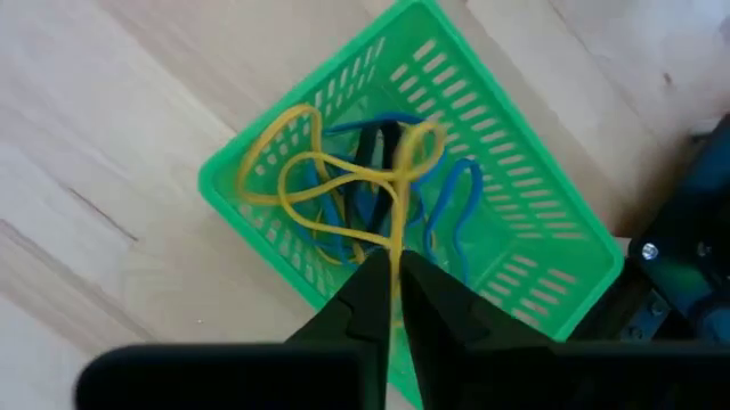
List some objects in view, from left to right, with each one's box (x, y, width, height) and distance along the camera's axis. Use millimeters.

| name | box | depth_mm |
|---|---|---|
| green plastic basket | [200, 0, 423, 405] | 200 |
| blue cable | [297, 164, 57, 102] | 175 |
| blue cable | [324, 112, 100, 24] | 189 |
| black cable | [344, 121, 58, 112] | 184 |
| blue cable | [423, 158, 61, 127] | 193 |

